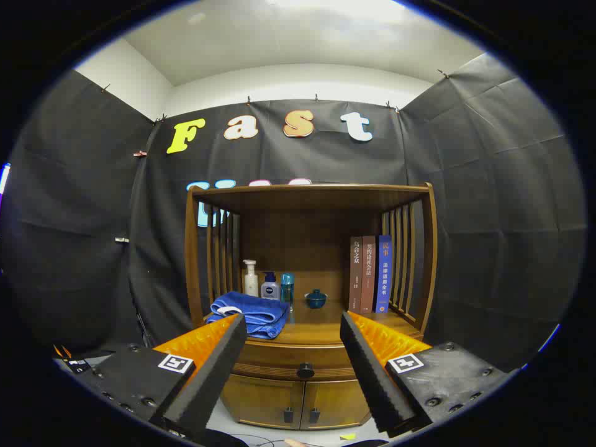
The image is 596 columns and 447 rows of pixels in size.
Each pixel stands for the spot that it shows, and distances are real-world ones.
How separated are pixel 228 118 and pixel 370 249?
136.6 cm

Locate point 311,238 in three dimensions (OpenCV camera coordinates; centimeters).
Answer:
(4.9, 6.2, 74.8)

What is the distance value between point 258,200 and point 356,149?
3.094 ft

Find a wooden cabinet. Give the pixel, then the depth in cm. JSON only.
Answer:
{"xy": [305, 261], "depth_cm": 73.7}

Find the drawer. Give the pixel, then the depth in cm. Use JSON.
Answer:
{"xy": [299, 361], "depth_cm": 34.0}

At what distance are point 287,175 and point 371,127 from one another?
74.5 centimetres

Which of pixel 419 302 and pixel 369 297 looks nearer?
pixel 419 302

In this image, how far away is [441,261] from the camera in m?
0.88

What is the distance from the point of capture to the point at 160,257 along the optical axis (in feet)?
3.47

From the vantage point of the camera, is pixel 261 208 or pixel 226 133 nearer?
pixel 261 208

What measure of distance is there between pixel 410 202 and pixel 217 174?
1.08m

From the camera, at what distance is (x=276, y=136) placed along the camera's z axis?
3.967 feet

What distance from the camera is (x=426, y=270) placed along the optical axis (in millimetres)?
381

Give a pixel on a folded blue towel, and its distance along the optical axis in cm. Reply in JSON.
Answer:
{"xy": [253, 313], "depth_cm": 42.7}

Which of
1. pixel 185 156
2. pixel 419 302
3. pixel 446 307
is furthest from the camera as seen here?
pixel 185 156

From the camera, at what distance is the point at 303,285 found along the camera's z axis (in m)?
0.73

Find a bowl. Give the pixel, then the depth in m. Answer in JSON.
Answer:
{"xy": [316, 299], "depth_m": 0.596}

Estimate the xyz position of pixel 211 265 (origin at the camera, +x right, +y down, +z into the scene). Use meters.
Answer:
(-0.233, 0.128, 0.502)

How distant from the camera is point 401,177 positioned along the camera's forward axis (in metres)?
1.18

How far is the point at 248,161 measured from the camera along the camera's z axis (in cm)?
117.9

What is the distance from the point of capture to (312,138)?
3.973 ft
